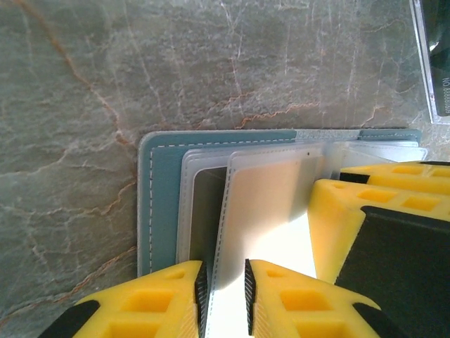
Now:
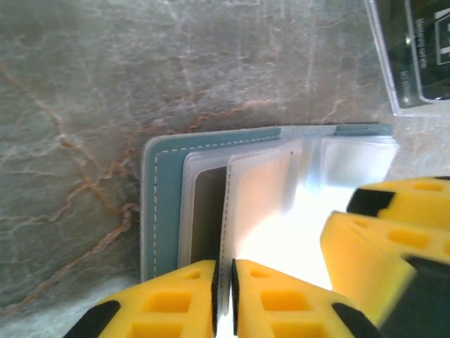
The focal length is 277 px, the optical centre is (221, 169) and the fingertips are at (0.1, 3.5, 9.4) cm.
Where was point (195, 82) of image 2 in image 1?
[243, 83]
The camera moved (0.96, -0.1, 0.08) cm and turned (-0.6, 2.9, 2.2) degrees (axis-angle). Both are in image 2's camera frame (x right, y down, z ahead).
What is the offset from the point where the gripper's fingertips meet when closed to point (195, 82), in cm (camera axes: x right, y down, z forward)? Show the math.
Match in image 1: (243, 83)
Lens distortion: small
With the camera's turn undone = (243, 83) rotated by (0.6, -2.9, -2.2) degrees = (226, 80)
Shift in x = 226 - 195 = 31 px
Pixels from centre = 226 - 221 = 5 px
Depth = (focal length × move right - pixels from centre × move ahead) / shift = (277 × 0.96 - 5 × 0.08) / 31 = (265.92 - 0.4) / 31 = 265.52 / 31 = 8.6 cm
Right of the camera = (x - centre x) × depth / focal length = (195 - 221) × 8.6 / 277 = -0.8 cm
Down from the camera = (y - centre y) × depth / focal length = (82 - 169) × 8.6 / 277 = -2.7 cm
From the fingertips = (right, down, depth) - fingertips = (-0.8, -2.7, 8.6) - (0.1, 3.5, 9.4) = (-0.9, -6.2, -0.8) cm
Between the fingers? no
